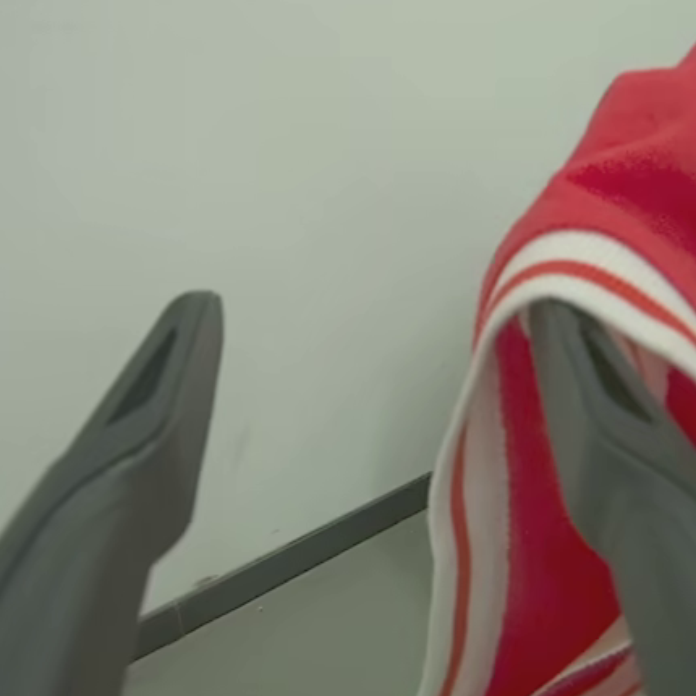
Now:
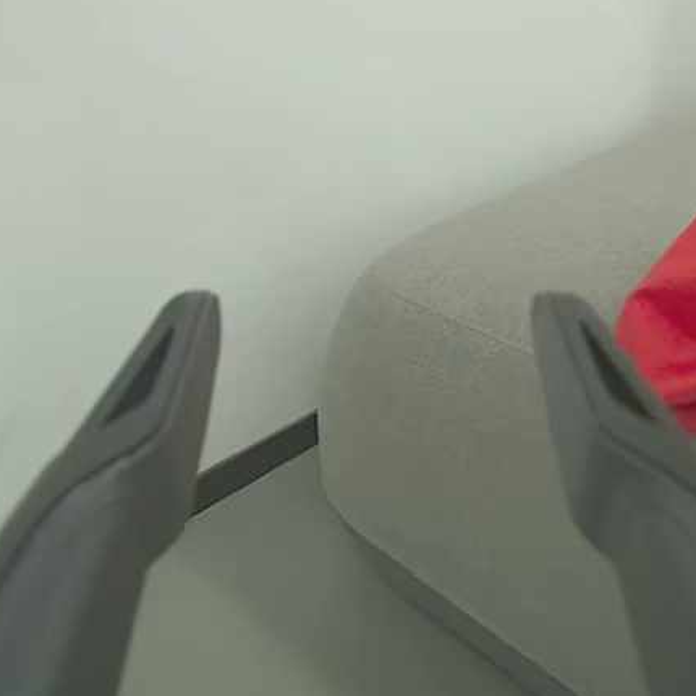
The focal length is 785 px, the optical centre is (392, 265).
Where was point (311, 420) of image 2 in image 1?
hidden
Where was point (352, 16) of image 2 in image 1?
[538, 84]
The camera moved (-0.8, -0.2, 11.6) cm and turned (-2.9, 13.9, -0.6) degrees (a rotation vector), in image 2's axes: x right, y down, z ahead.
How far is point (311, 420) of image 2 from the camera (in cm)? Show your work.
Same point in image 1: hidden, so can't triangulate
Depth ~ 99.9 cm
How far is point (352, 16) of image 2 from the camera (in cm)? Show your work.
Same point in image 1: (538, 84)
Lens distortion: small
With the camera's turn undone = (538, 84) rotated by (2.9, -13.9, 0.6) degrees = (349, 45)
Parallax in y = 45 - 16 = 29 px
Pixels from centre = 45 - 265 = -220 px
Depth = (focal length * move down - pixels from centre * move ahead) / parallax = (785 * (-0.2) - (-220) * 11.6) / 29 = (-157 - (-2552)) / 29 = 2395 / 29 = 82.6 cm
